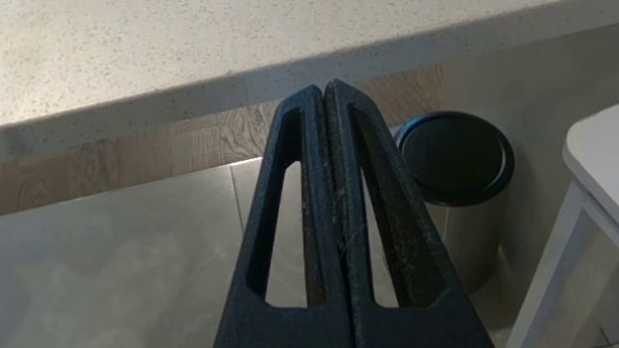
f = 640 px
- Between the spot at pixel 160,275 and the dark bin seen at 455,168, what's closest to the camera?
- The dark bin seen at 455,168 is closest.
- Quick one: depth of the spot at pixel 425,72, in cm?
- Around 162.5 centimeters.
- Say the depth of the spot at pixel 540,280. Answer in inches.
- It's 26.8 inches away.
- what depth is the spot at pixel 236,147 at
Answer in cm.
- The spot at pixel 236,147 sits about 149.2 centimeters away.
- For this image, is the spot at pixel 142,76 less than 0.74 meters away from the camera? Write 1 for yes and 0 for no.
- 1
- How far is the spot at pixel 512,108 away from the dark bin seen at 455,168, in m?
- Looks like 0.141 meters.
